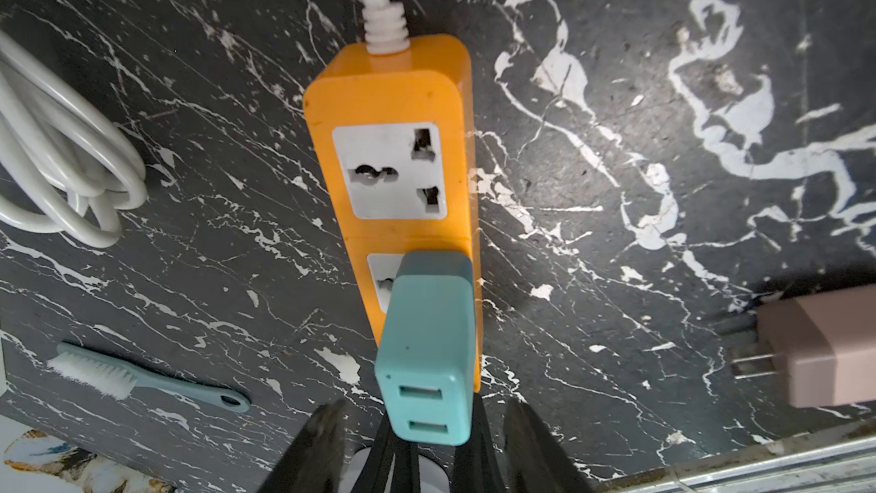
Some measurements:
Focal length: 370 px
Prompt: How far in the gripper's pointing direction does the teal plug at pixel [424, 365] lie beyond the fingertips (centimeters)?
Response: 1.0cm.

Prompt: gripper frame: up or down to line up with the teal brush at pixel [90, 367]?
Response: Down.

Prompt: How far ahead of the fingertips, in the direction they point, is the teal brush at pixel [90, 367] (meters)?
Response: 0.147m.

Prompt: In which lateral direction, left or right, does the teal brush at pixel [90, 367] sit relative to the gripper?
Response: Left.

